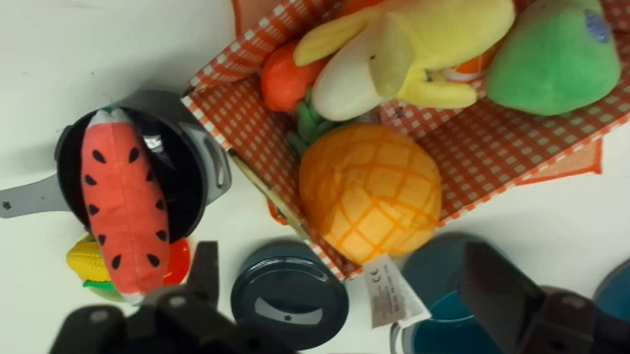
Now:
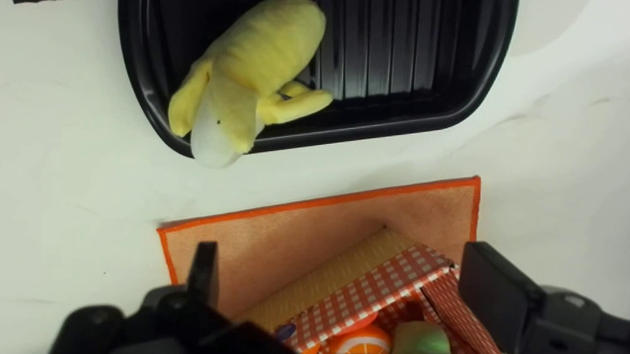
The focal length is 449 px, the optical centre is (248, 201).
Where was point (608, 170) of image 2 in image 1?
out of view
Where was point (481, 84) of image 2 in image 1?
out of view
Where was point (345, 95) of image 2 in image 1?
out of view
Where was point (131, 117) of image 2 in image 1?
out of view
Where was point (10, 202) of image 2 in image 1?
out of view
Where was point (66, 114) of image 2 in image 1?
out of view
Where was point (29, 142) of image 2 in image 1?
out of view
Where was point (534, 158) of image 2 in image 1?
out of view
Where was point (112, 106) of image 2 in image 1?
out of view
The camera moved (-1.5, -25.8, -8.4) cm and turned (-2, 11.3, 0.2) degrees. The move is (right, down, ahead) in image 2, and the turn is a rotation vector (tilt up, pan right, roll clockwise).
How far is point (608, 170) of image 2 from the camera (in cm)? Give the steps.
Match in image 1: out of view, so can't triangulate
Depth ≈ 39.2 cm
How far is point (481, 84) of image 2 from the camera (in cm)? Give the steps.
Match in image 1: out of view, so can't triangulate
Depth ≈ 31.3 cm
